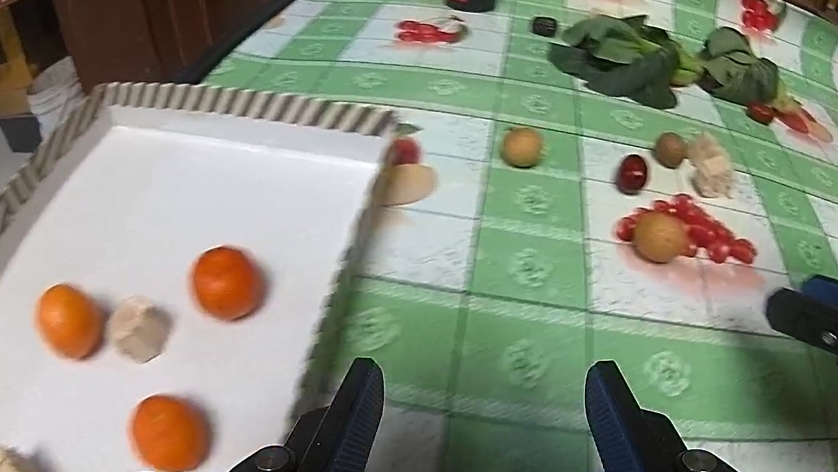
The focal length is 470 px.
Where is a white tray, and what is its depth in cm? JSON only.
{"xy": [154, 174], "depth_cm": 23.0}
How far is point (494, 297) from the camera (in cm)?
21.7
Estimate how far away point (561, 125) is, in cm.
31.3
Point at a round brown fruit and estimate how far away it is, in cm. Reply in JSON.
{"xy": [658, 239], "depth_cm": 22.8}
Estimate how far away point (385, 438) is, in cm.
16.8
